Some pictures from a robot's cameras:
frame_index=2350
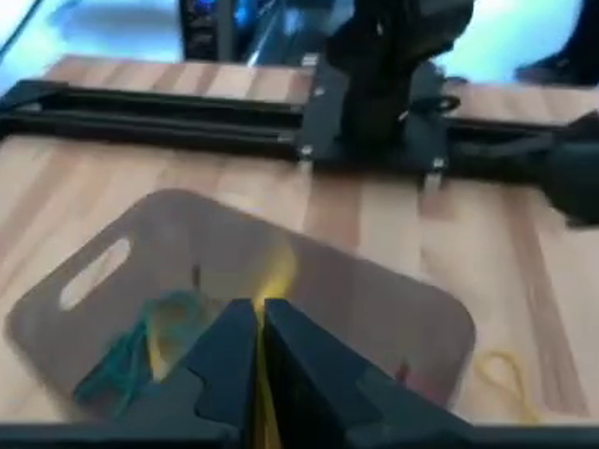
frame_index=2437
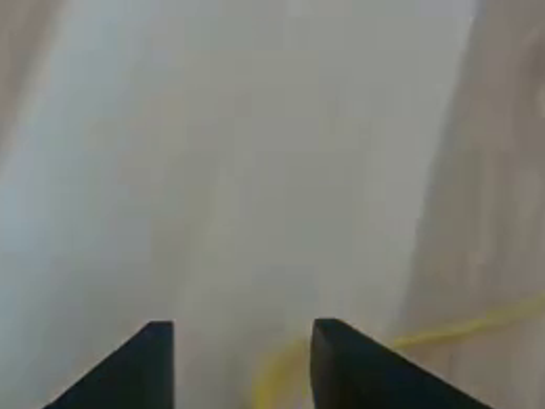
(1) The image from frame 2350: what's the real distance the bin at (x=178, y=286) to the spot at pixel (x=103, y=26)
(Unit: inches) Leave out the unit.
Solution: 110.6
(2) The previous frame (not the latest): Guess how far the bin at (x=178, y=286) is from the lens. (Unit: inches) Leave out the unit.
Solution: 13.8
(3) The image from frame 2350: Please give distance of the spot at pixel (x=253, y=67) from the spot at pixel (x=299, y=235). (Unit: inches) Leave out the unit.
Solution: 14.4
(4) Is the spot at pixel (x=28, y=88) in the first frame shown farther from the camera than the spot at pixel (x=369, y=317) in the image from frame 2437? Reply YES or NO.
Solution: YES
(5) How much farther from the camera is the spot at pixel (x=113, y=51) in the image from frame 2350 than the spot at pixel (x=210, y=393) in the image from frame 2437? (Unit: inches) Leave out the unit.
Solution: 93.7
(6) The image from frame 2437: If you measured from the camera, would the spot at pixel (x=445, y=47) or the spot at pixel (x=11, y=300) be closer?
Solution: spot at pixel (x=11, y=300)
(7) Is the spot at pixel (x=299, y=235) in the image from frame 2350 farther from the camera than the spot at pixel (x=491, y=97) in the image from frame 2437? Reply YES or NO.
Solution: YES
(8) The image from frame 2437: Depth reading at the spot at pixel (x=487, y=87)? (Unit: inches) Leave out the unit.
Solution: 6.3
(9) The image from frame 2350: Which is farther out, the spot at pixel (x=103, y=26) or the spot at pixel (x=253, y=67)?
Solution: spot at pixel (x=103, y=26)
